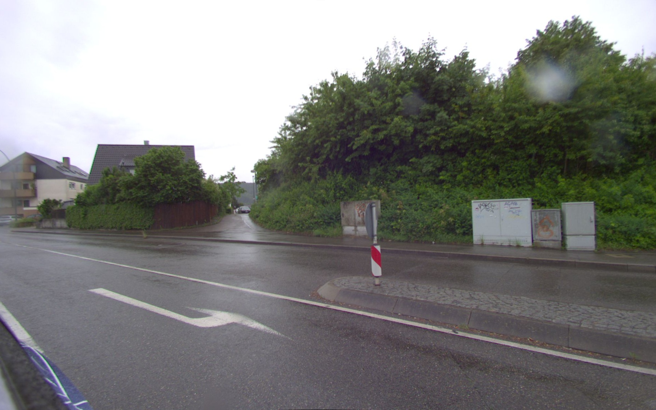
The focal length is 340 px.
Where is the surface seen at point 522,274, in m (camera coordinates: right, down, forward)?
(6.51, 2.24, 11.12)

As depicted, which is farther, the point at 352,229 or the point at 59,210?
the point at 59,210

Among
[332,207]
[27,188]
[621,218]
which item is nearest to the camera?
[621,218]

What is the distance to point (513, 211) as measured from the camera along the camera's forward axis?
37.3ft

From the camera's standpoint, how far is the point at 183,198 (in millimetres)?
23097

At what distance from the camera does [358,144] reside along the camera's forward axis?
16174 millimetres

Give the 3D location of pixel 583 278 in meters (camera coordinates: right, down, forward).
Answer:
(7.91, 2.20, 10.34)

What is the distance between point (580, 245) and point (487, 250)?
2.60m

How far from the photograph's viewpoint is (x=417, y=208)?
46.3 ft

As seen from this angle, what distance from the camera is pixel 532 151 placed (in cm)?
1362

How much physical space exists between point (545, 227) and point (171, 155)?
2080 cm

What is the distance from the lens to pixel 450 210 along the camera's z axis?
12758mm

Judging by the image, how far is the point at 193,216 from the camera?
77.2 ft

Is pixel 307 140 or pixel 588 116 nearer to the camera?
pixel 588 116

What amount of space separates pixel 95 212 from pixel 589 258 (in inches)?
1163

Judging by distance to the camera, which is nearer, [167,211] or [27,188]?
[167,211]

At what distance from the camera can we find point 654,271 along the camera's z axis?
25.0 feet

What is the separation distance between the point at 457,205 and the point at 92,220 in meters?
26.1

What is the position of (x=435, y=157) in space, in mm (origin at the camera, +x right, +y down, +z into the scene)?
(5111, -2048, 15492)

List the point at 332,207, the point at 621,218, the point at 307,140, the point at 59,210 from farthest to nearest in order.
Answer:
the point at 59,210, the point at 307,140, the point at 332,207, the point at 621,218

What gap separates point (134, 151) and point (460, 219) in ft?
126

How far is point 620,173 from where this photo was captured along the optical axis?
1366 centimetres

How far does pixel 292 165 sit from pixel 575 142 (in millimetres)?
15261
